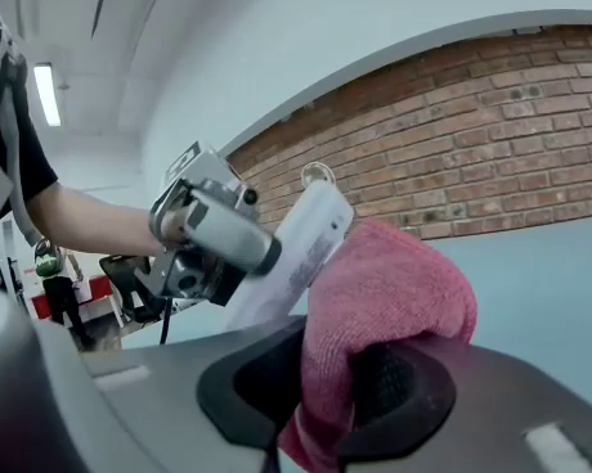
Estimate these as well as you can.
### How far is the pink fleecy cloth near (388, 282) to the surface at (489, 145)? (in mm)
692

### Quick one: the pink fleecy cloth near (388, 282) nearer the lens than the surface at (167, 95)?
Yes

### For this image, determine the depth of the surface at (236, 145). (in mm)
1082

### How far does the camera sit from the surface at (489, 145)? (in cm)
37.9

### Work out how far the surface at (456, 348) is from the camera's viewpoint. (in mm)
55

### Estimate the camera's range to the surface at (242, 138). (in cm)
99.8

